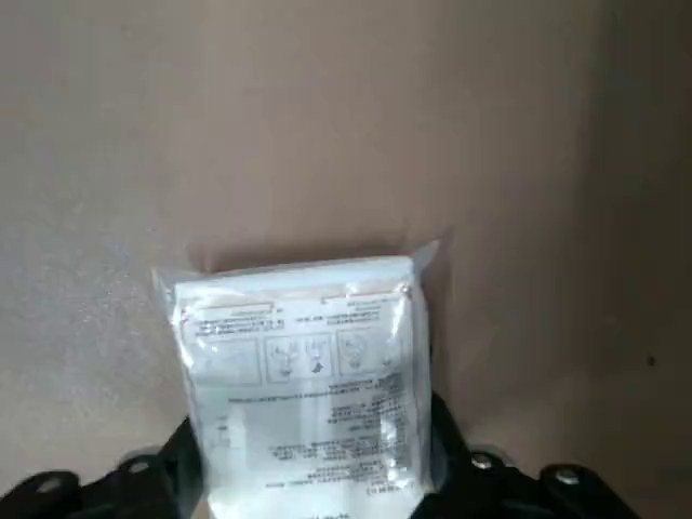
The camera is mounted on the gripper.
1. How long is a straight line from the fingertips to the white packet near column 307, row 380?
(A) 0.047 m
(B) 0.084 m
A
